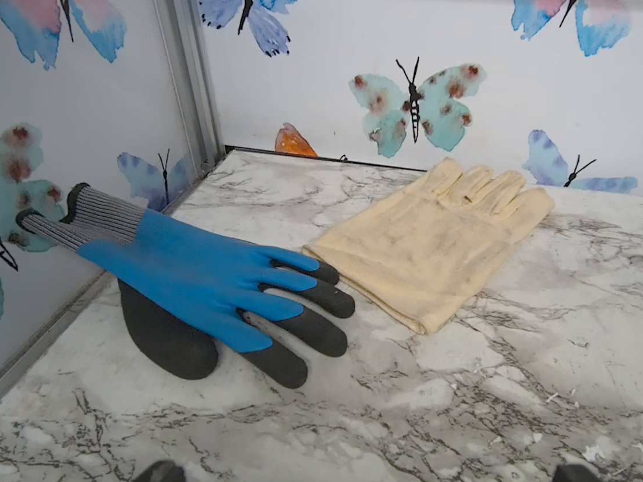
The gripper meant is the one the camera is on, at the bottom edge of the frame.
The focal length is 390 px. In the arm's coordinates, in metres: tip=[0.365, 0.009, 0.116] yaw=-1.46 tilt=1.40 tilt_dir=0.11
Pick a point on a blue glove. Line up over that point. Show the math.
Blue glove: at (197, 280)
Where the gripper would land: below the image
Error right in the image ≈ -0.112 m
Error up in the image ≈ 0.158 m
Image right, in the arm's axes = (cos(yaw), sin(yaw)) = (cos(-1.46), sin(-1.46)) = (0.111, -0.994)
Image up, in the arm's axes = (-sin(yaw), cos(yaw)) = (0.994, 0.111)
Move = error right · image right + error up · image up = -0.112 · (0.111, -0.994) + 0.158 · (0.994, 0.111) = (0.145, 0.129) m
Target = tip + move = (0.365, 0.009) + (0.145, 0.129) = (0.510, 0.138) m
Length of the move = √(0.145² + 0.129²) = 0.194 m
Lined up to begin with (within 0.02 m)? 0.194 ≥ 0.02, so no
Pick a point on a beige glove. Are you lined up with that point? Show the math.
Beige glove: at (437, 232)
Where the gripper would land: below the image
Error right in the image ≈ 0.068 m
Error up in the image ≈ 0.253 m
Image right, in the arm's axes = (cos(yaw), sin(yaw)) = (cos(-1.46), sin(-1.46)) = (0.111, -0.994)
Image up, in the arm's axes = (-sin(yaw), cos(yaw)) = (0.994, 0.111)
Move = error right · image right + error up · image up = 0.068 · (0.111, -0.994) + 0.253 · (0.994, 0.111) = (0.259, -0.040) m
Target = tip + move = (0.365, 0.009) + (0.259, -0.040) = (0.624, -0.031) m
Length of the move = √(0.259² + (-0.040)²) = 0.262 m
Lined up (within 0.02 m)? 0.262 ≥ 0.02, so no
